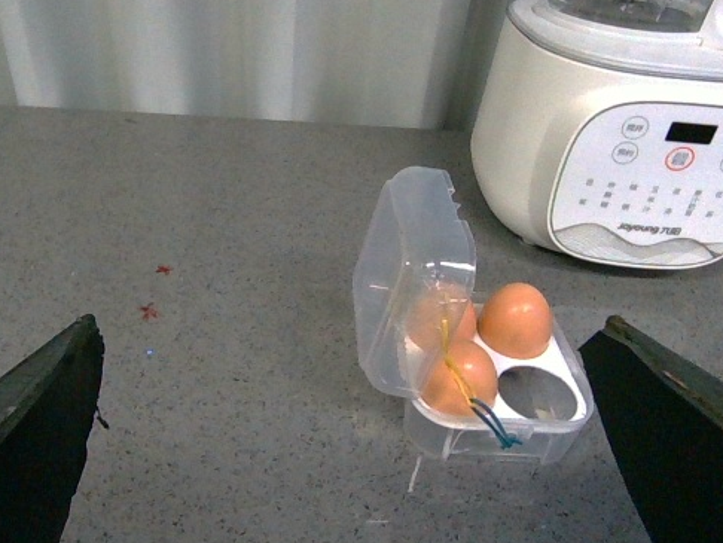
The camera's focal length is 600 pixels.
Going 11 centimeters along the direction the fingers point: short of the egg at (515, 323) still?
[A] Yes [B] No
[A] Yes
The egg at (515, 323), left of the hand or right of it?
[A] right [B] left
[A] right
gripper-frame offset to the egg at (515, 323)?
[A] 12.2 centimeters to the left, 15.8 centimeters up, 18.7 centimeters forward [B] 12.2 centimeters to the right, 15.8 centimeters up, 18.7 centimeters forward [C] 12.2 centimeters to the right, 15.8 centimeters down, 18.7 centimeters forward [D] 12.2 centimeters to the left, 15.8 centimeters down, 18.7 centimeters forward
[C] 12.2 centimeters to the right, 15.8 centimeters down, 18.7 centimeters forward
